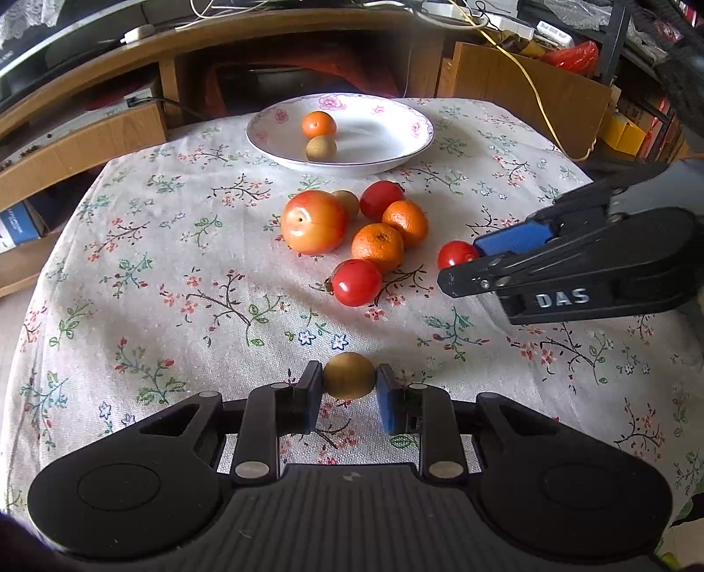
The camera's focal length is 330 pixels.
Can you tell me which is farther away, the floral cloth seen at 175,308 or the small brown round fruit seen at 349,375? The floral cloth
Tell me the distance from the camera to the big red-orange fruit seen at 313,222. 0.198 m
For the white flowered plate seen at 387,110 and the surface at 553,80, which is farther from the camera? The surface at 553,80
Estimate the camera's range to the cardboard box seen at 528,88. 0.421 m
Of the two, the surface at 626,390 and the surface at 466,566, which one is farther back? The surface at 626,390
